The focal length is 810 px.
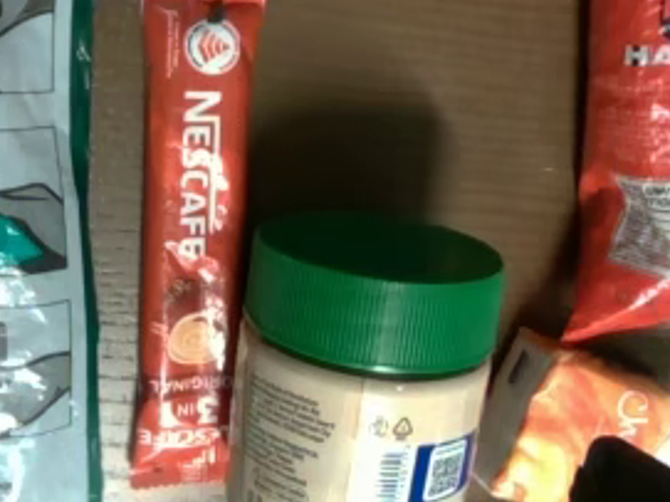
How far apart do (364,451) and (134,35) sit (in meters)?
0.12

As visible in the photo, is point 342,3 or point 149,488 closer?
point 342,3

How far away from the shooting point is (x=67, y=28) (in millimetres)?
197

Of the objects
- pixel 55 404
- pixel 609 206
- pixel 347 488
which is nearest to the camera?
pixel 347 488

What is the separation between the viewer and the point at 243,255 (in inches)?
9.08

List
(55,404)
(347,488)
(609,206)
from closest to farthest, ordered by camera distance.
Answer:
(347,488)
(55,404)
(609,206)

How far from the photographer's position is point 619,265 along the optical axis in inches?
9.98

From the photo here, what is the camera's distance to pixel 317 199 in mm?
242

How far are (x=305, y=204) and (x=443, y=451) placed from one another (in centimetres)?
8.1

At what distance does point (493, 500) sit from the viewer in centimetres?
30.3

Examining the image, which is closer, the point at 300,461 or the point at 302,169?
the point at 300,461

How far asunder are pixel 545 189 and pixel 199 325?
0.12 metres

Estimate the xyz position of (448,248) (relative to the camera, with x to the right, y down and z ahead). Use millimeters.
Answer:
(29, -1, 218)

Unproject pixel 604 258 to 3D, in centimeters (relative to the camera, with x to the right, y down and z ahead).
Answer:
(8.0, 0.2, 25.6)

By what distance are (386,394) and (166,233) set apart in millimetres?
74

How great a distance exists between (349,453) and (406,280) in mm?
44

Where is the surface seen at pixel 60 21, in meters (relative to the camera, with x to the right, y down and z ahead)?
(-0.070, -0.059, 0.195)

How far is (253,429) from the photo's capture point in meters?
0.21

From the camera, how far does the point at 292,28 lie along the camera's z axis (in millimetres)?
223

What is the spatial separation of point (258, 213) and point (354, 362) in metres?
0.07

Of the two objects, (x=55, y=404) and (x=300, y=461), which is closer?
(x=300, y=461)

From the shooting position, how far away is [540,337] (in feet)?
0.89

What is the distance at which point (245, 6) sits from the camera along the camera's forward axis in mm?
208
